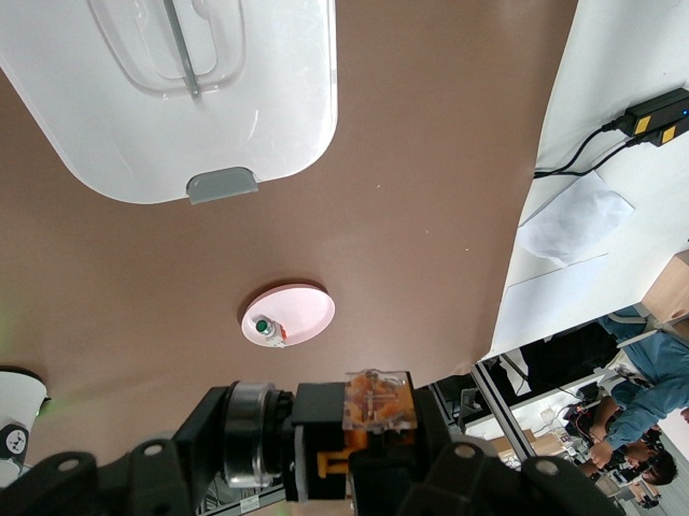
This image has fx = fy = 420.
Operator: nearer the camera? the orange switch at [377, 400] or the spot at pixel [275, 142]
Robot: the orange switch at [377, 400]
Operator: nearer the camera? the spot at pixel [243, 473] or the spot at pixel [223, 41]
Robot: the spot at pixel [243, 473]
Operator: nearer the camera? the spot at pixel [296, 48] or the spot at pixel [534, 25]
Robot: the spot at pixel [296, 48]
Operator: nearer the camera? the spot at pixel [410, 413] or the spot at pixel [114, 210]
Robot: the spot at pixel [410, 413]
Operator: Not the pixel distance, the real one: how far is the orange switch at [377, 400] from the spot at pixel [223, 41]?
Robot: 28.9 centimetres
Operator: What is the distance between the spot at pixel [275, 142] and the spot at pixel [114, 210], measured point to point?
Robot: 30.0 centimetres
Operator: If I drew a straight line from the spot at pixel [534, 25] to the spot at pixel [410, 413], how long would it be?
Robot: 58.7 centimetres
